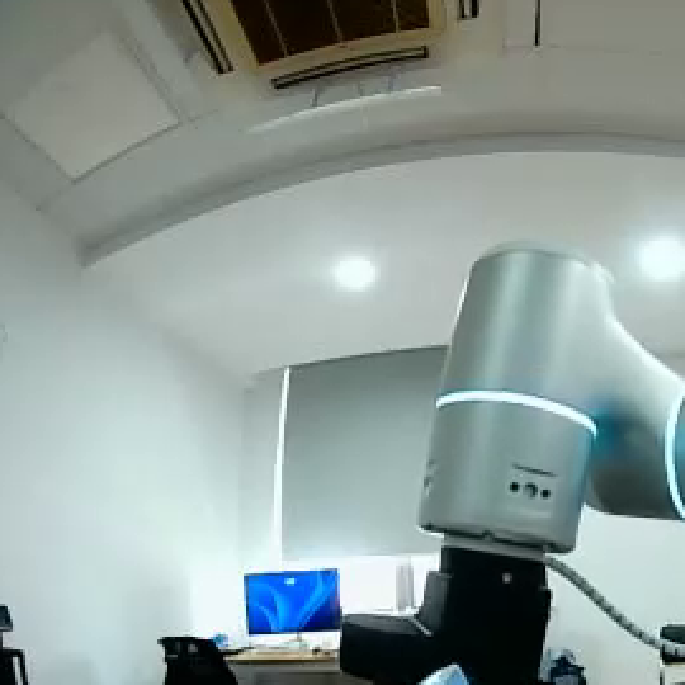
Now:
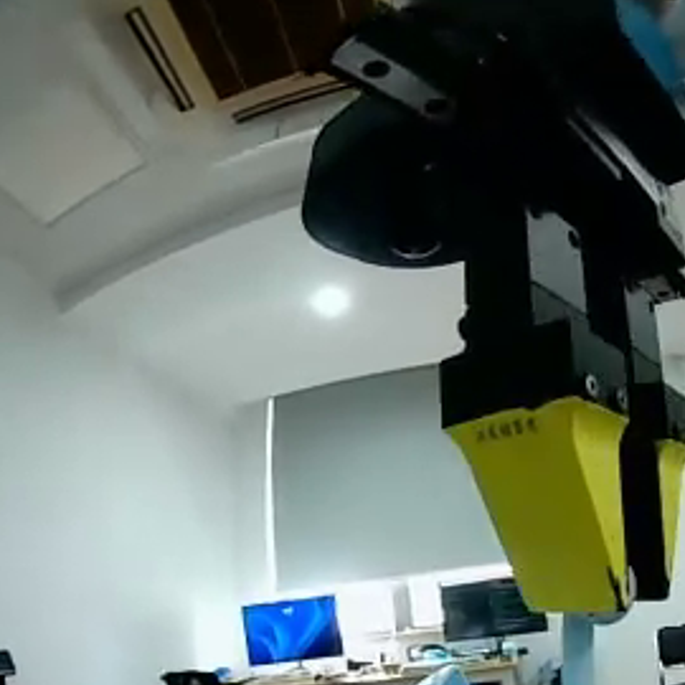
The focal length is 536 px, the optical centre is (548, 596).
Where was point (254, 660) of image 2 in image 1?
[253, 630]
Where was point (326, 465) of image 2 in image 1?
[338, 439]
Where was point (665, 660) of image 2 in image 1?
[666, 658]
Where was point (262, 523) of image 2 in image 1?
[270, 493]
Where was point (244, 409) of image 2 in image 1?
[260, 377]
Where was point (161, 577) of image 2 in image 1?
[164, 540]
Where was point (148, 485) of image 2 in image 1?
[158, 447]
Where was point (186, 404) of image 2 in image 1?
[201, 368]
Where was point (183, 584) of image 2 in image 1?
[187, 549]
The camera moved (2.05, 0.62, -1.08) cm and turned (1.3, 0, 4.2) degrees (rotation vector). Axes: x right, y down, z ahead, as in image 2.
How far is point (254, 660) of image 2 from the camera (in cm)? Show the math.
Same point in image 1: (253, 630)
Lens distortion: too large to triangulate
Depth by eye ≈ 250.9 cm
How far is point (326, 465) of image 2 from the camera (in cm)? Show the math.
Same point in image 1: (338, 439)
Lens distortion: too large to triangulate
Depth by eye ≈ 275.9 cm
